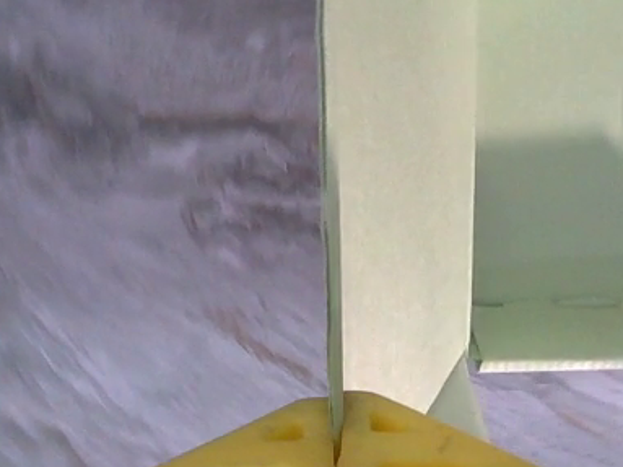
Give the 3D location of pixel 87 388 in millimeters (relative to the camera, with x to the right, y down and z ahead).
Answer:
(-149, 102, 434)

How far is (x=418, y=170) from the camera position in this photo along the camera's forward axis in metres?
0.158

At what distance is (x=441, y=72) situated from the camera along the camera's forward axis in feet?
0.571

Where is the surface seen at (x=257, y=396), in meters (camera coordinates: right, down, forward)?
(-0.030, 0.091, 0.366)

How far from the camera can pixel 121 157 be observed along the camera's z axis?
1.225ft

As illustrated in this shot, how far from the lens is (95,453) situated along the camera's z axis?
44.5cm

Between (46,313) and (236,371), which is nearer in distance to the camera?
(236,371)

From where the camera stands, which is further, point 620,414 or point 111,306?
point 111,306

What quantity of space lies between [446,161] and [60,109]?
0.929 ft

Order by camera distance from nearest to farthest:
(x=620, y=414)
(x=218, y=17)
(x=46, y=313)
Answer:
(x=620, y=414) → (x=218, y=17) → (x=46, y=313)

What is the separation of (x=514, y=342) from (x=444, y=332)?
0.131 feet

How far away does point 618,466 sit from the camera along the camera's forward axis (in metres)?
0.280

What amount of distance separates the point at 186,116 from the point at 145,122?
30 mm

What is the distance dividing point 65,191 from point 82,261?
45mm

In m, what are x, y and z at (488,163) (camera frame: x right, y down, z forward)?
(0.065, -0.026, 0.230)

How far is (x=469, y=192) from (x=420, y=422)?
150 millimetres

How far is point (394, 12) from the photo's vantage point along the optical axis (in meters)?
0.130

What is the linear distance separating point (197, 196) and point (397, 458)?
0.293 m

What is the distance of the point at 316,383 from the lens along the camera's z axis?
345mm

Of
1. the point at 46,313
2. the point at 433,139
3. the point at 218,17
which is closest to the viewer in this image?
the point at 433,139

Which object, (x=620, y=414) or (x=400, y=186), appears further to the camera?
(x=620, y=414)

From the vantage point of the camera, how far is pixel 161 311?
0.386m

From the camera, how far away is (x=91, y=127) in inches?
14.94
